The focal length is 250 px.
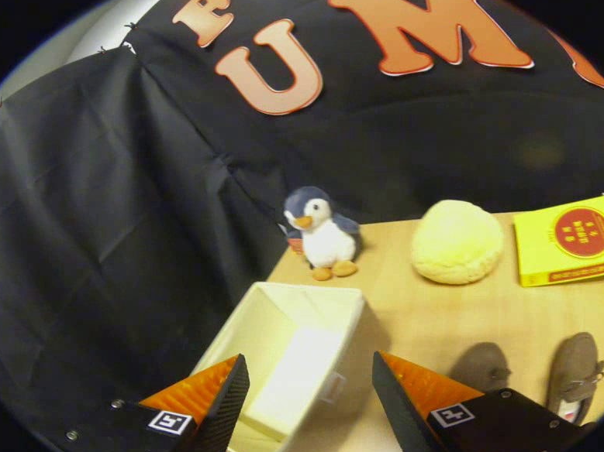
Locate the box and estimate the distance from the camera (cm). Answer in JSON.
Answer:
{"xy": [300, 354], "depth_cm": 41.1}

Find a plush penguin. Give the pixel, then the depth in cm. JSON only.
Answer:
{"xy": [322, 233], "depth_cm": 53.9}

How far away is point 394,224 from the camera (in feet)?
2.090

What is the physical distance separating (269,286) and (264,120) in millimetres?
614

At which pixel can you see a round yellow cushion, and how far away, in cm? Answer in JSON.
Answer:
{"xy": [457, 243], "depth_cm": 34.4}

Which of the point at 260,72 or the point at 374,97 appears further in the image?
the point at 260,72

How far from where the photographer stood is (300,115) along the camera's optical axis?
668 millimetres

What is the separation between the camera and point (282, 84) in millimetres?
610

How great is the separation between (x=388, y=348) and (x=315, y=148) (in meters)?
0.636

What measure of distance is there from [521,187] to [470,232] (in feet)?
1.019

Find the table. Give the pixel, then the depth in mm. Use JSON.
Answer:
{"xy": [463, 314], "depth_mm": 336}

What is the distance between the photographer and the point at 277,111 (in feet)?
2.263

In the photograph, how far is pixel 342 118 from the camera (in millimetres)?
611

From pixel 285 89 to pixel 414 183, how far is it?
0.464 m

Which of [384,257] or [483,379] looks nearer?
[483,379]

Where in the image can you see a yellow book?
(576, 241)

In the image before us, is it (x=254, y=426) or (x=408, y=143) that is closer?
(x=254, y=426)

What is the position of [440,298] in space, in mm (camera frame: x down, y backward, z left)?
(142, -388, -248)

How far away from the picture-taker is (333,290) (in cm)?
30.6

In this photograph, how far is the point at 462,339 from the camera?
0.985 ft

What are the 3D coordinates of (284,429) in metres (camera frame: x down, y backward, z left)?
(0.382, -0.287, 0.034)

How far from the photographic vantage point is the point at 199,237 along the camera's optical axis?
35.91 inches
